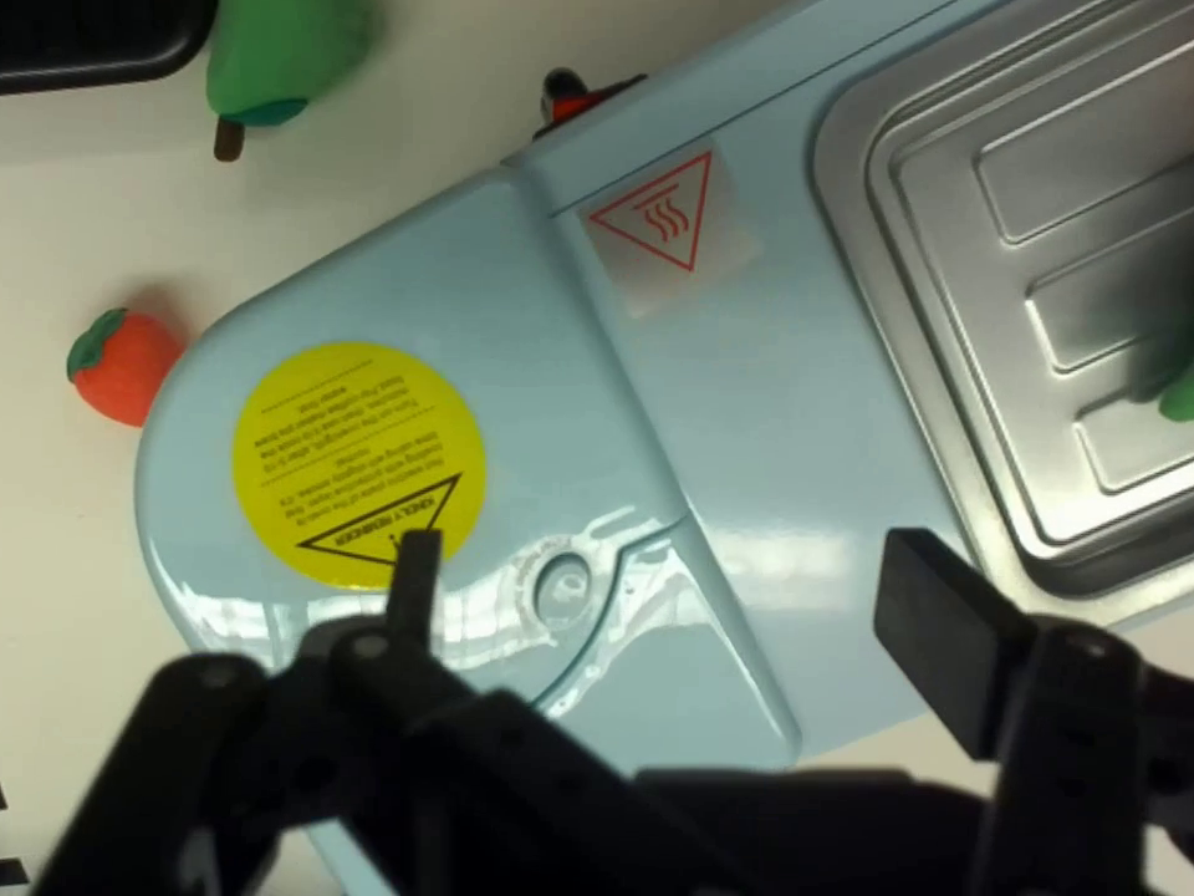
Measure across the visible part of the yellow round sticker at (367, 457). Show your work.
Physical span ≈ 6.5 cm
Endpoints: (245, 517), (468, 409)
Span in pixels = √((468 - 245)² + (517 - 409)²) = 248 px
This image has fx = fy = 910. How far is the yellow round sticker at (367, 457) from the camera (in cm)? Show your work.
Distance from the camera = focal length × physical span / span in pixels = 910 × 6.5 / 248 = 23.9 cm
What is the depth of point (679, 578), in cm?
23.1
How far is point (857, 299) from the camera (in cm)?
21.5
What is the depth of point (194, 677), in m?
0.11
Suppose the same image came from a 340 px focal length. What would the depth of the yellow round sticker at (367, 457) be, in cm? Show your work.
Distance from the camera = focal length × physical span / span in pixels = 340 × 6.5 / 248 = 8.9 cm
